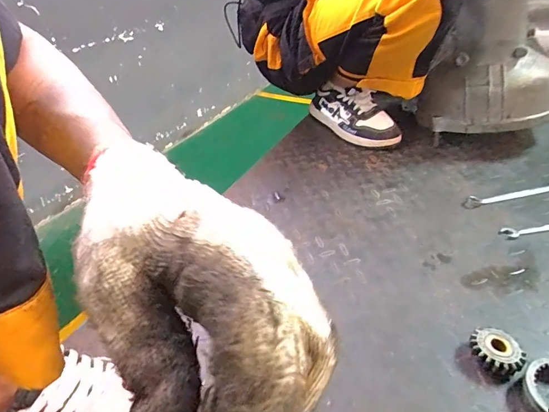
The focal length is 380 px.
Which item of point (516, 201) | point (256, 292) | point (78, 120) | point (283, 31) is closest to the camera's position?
point (256, 292)

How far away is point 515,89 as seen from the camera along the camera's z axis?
69.7 cm

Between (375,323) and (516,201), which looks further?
(516,201)

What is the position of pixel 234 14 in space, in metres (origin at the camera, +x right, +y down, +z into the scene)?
(-0.107, -0.516, 0.970)

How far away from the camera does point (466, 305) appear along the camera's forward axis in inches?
19.88

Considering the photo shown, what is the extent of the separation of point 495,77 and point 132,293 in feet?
2.476

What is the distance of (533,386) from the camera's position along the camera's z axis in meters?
0.411

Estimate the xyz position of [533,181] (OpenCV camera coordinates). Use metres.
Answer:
(0.439, -0.044, 0.686)

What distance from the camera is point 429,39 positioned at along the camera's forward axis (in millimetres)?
548

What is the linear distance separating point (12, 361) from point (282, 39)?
742 mm

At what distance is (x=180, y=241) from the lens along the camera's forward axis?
0.139 metres

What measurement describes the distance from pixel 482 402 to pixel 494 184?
40.4cm

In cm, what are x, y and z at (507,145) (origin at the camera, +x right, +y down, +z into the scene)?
(46.1, -12.3, 78.7)

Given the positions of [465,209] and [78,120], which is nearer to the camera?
[78,120]

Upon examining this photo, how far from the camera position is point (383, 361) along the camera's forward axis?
45.5 centimetres

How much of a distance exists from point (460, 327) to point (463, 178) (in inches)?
13.00

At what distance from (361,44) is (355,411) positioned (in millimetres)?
502

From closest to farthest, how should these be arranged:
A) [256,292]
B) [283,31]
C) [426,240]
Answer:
[256,292]
[426,240]
[283,31]

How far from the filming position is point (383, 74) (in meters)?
0.658

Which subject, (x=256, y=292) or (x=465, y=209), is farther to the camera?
(x=465, y=209)

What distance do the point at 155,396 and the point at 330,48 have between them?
2.118 feet

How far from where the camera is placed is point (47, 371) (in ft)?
0.633

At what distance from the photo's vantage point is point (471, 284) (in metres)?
0.525
